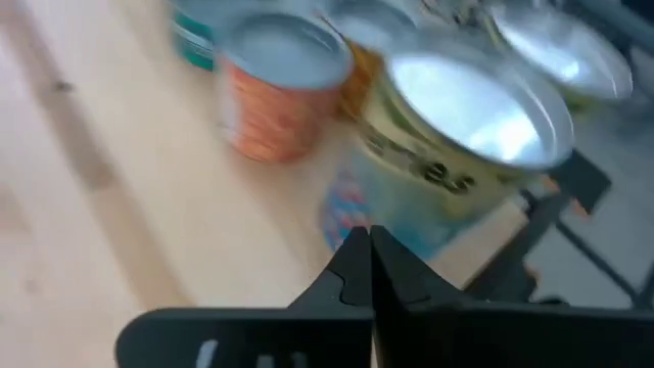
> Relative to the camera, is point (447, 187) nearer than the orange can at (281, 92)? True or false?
true
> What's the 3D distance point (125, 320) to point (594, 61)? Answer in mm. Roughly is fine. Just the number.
340
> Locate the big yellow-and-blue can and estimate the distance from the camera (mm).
(460, 142), 107 millimetres
